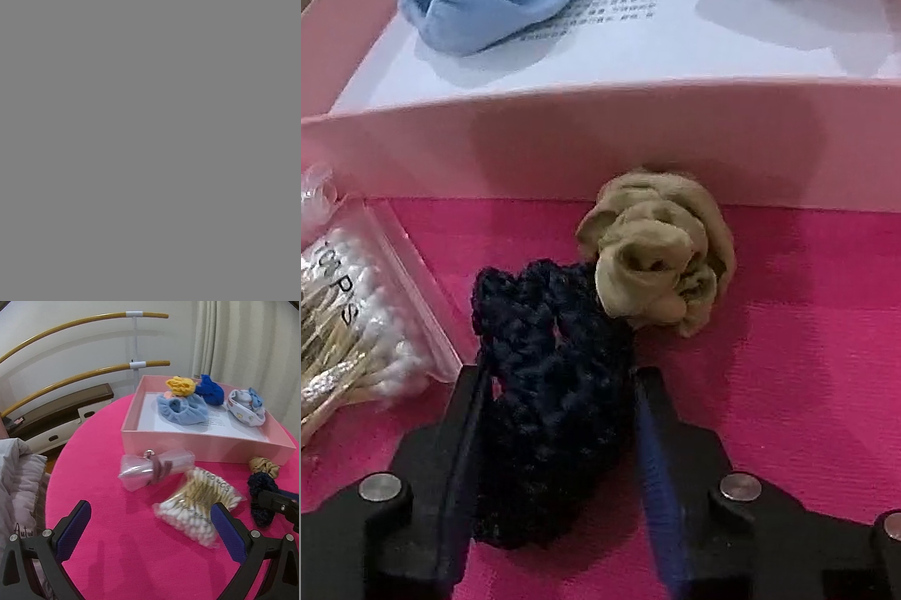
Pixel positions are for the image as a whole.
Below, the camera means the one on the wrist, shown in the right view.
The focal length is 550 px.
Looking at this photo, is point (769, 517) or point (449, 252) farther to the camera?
point (449, 252)

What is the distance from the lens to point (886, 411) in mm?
122

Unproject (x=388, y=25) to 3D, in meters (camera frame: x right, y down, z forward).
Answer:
(-0.125, -0.161, 0.278)

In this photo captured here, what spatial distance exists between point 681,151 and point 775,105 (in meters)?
0.031

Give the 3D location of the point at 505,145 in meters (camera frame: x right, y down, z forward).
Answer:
(-0.029, -0.046, 0.158)

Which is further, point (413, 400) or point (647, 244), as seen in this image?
point (413, 400)

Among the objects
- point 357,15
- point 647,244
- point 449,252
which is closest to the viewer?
point 647,244

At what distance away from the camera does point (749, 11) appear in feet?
0.638

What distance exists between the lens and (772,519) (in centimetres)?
7.3

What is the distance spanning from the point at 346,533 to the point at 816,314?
0.396ft

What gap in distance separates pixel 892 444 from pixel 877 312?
0.035m

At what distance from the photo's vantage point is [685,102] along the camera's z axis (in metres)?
0.125

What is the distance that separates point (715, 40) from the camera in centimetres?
19.2

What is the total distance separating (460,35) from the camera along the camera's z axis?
21.5 centimetres

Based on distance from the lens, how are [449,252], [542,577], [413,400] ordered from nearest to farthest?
[542,577]
[413,400]
[449,252]

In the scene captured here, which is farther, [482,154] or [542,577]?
[482,154]

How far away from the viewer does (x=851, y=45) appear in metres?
0.173

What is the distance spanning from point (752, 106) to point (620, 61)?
0.319ft

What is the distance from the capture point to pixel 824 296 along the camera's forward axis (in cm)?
13.9

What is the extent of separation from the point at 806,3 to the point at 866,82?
0.368 ft

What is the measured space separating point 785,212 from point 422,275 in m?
0.117

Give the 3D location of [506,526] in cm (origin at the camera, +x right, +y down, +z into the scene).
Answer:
(-2.0, 5.0, 11.3)

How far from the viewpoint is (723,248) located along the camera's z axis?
11.8 centimetres
